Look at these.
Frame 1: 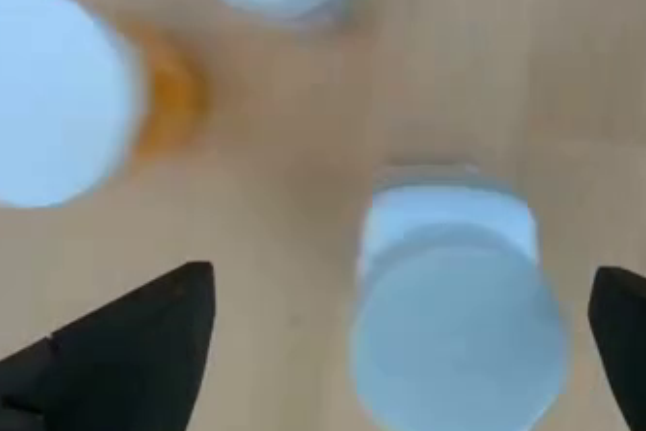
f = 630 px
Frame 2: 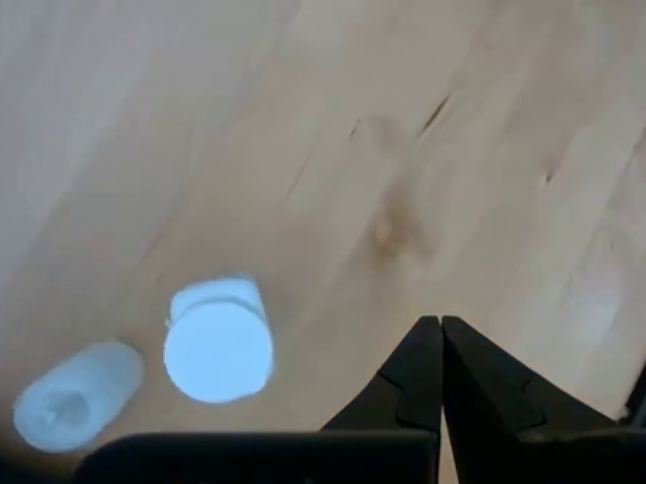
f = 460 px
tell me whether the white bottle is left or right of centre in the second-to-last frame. right
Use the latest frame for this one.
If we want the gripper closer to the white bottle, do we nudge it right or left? left
